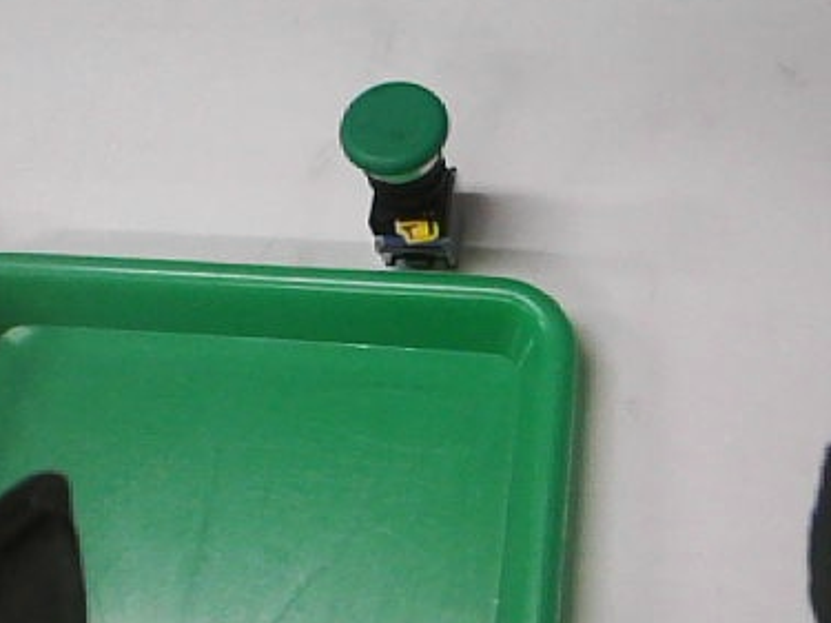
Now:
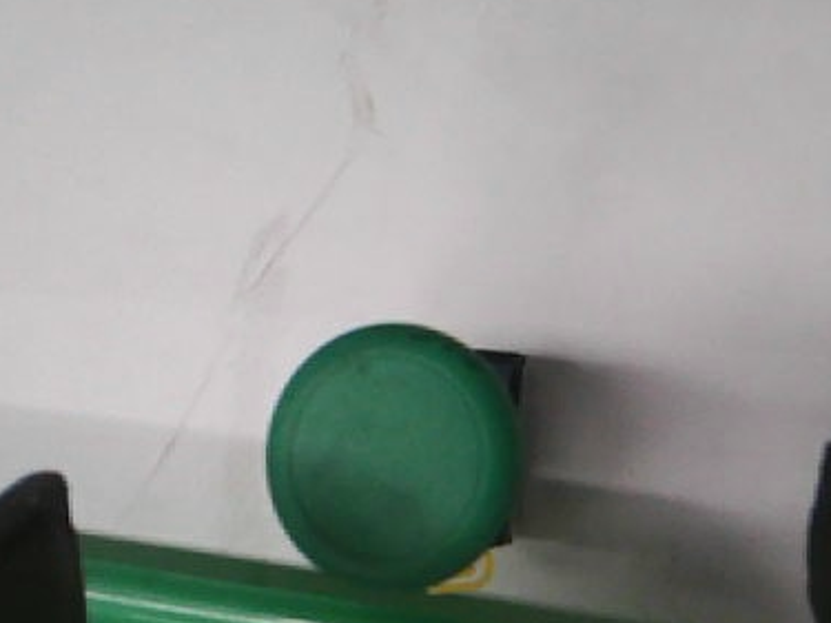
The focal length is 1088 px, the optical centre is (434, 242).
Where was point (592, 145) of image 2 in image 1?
[495, 102]
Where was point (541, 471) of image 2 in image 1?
[469, 243]
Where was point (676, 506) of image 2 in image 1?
[537, 253]
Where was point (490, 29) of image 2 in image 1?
[444, 56]
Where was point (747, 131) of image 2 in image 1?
[572, 93]
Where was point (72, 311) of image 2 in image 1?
[217, 187]
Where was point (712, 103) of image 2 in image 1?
[555, 82]
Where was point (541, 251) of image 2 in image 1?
[469, 148]
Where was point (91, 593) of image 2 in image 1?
[234, 271]
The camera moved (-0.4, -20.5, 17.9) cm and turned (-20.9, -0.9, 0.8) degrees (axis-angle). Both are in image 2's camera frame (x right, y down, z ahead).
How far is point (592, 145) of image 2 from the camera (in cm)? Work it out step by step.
Match in image 1: (495, 102)
Lens distortion: small
Corrected for the turn = (495, 102) rotated by (20.9, 0.9, -0.8) degrees = (516, -344)
Disparity in y = -344 - 145 = -489 px
Pixels from centre = -344 - 242 = -586 px
Depth = (focal length · move down - pixels from centre · move ahead) / disparity = (1088 · (-20.5) - (-586) · 17.9) / (-489) = (-22304 - (-10489.4)) / (-489) = -11814.6 / (-489) = 24.2 cm
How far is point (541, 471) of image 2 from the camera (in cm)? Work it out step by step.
Match in image 1: (469, 243)
Lens distortion: small
Corrected for the turn = (469, 243) rotated by (20.9, 0.9, -0.8) degrees = (486, -173)
Disparity in y = -173 - 471 = -644 px
Pixels from centre = -173 - 242 = -415 px
Depth = (focal length · move down - pixels from centre · move ahead) / disparity = (1088 · (-20.5) - (-415) · 17.9) / (-644) = (-22304 - (-7428.5)) / (-644) = -14875.5 / (-644) = 23.1 cm
